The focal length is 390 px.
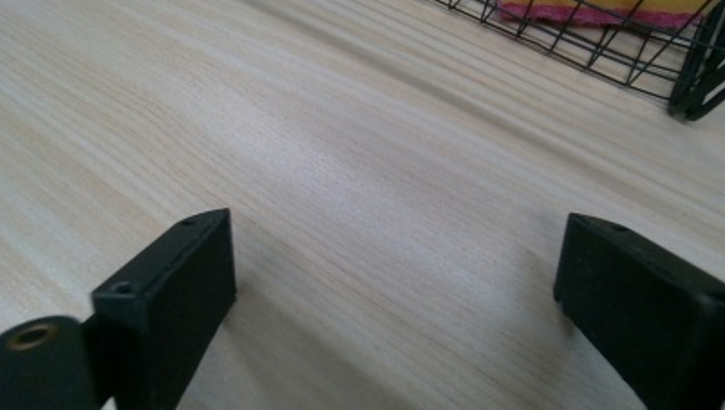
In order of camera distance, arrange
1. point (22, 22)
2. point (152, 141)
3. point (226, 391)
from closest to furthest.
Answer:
point (226, 391) → point (152, 141) → point (22, 22)

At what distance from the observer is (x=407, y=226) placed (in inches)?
4.29

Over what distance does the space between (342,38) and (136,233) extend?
92 millimetres

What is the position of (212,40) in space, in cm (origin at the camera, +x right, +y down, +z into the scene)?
(-5.3, -5.8, 13.7)

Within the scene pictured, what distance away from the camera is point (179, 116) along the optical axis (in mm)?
124

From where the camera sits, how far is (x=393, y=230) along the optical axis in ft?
0.356

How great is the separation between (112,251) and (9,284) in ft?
0.087

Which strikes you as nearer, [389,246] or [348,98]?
[389,246]

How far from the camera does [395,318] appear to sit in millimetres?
99

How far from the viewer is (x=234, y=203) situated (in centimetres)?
11.1

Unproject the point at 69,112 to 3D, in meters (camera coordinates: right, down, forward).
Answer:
(-0.094, -0.030, 0.124)

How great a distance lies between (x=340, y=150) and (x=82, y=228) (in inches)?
3.00

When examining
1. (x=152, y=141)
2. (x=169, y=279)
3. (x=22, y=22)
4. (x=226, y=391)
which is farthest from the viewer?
(x=22, y=22)

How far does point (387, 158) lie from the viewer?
0.118 meters

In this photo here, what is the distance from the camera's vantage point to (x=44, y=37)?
0.449 ft

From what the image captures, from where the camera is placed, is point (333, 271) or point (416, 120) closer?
point (333, 271)

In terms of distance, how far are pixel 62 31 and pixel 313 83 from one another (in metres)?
0.095

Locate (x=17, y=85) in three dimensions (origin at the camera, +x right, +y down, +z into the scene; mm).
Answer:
(-115, -40, 128)

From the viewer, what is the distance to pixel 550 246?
10.7 cm

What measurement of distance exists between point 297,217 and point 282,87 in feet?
0.154

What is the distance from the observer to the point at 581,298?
8.0 cm

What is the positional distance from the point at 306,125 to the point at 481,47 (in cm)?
6.8

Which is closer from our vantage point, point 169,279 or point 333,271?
point 169,279
